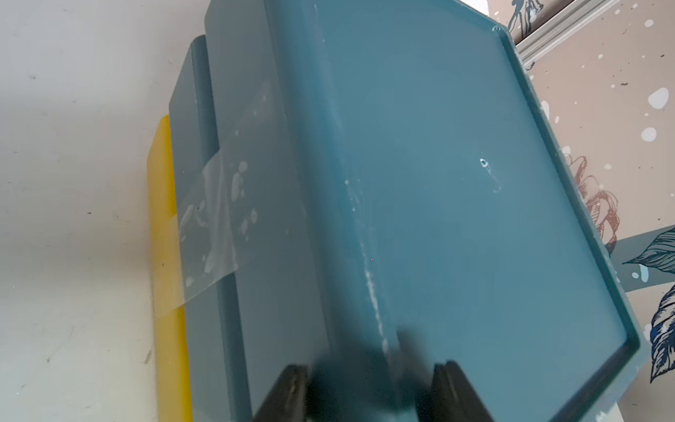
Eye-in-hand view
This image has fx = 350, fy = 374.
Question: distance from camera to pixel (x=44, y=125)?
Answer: Maybe 269 mm.

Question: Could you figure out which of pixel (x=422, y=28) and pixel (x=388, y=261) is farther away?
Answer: My answer is pixel (x=422, y=28).

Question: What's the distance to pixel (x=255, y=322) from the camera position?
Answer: Maybe 119 mm.

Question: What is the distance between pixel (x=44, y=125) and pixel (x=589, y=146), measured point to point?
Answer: Close to 820 mm.

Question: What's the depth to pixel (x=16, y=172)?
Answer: 252 mm from the camera.

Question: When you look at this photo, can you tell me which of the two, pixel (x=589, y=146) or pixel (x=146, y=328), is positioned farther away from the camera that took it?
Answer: Farther: pixel (x=589, y=146)

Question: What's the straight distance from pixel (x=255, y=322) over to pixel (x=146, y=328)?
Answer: Around 181 mm.

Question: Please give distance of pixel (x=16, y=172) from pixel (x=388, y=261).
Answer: Straight line: 274 mm.

